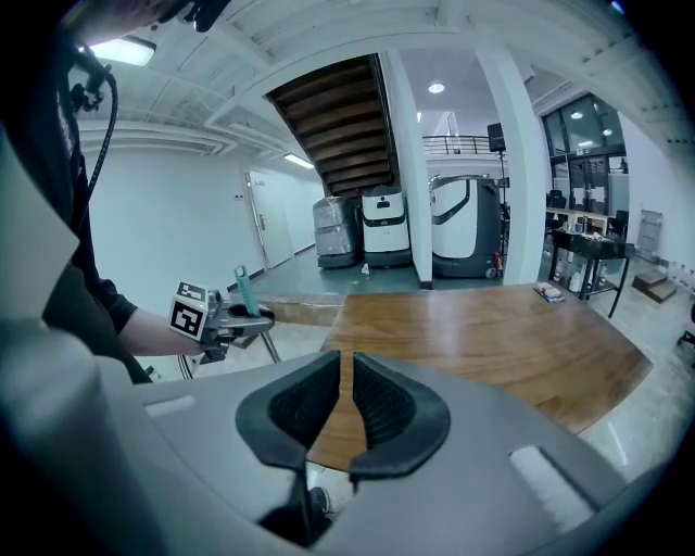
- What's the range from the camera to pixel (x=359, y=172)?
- 261 cm
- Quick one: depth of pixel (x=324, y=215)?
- 231 cm
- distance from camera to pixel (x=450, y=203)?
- 138 cm
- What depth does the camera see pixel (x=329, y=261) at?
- 249 cm
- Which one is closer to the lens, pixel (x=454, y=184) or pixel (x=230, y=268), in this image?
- pixel (x=454, y=184)
